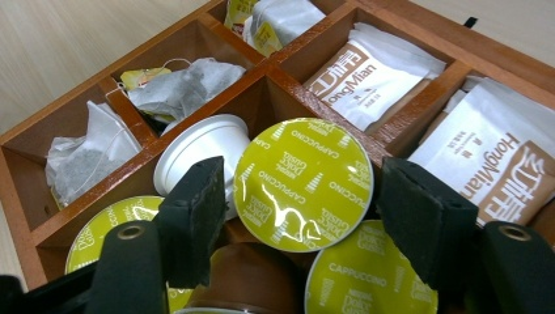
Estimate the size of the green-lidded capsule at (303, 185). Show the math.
Real size ≈ 5.1 cm
Opposite edges: (234, 185), (372, 185)
Size in pixels = 372 - 234 = 138 px
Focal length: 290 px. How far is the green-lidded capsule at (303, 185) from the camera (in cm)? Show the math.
Depth = focal length × real size / size in pixels = 290 × 5.1 / 138 = 10.7 cm
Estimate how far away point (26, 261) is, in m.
0.108
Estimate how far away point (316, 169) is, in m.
0.107
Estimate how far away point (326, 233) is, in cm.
9.6
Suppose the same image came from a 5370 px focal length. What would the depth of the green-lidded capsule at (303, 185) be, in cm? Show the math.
Depth = focal length × real size / size in pixels = 5370 × 5.1 / 138 = 198.5 cm
